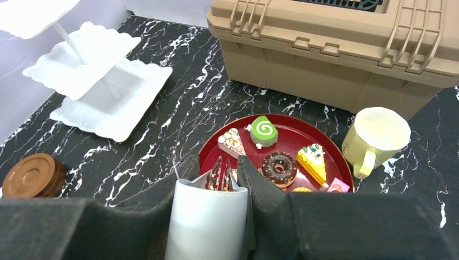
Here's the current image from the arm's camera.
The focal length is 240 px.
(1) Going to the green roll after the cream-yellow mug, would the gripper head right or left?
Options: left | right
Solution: left
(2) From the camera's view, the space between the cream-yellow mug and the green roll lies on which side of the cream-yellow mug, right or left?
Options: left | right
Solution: left
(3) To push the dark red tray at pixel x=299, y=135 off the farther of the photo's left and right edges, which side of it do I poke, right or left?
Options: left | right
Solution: right
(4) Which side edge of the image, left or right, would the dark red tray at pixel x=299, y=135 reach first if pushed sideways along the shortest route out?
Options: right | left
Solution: right
